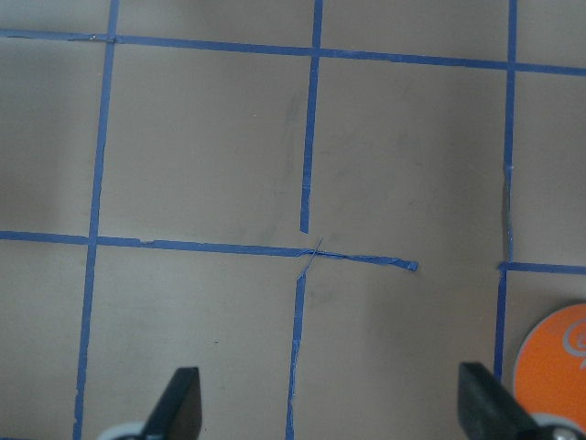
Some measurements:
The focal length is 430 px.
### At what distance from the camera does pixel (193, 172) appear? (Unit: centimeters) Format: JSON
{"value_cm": 49.9}

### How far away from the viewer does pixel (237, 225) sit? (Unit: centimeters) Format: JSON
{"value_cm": 49.8}

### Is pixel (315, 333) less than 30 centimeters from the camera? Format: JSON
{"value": false}

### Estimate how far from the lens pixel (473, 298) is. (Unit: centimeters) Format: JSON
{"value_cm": 50.2}

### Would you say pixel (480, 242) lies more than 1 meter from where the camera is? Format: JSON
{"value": false}

